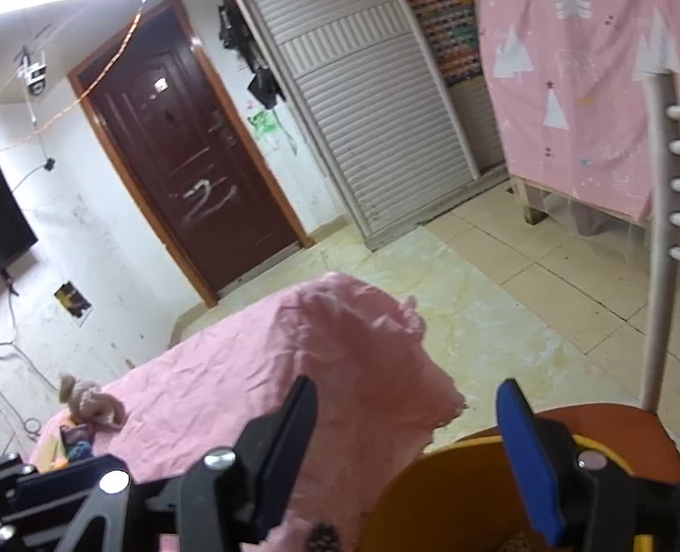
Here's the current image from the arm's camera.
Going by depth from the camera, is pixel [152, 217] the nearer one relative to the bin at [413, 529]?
no
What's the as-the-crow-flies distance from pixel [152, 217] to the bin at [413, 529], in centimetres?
257.1 cm
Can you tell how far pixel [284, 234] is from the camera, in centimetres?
266.8 cm
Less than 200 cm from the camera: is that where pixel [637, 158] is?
yes
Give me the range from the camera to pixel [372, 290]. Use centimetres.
44.4 cm
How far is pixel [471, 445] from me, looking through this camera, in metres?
0.268 m
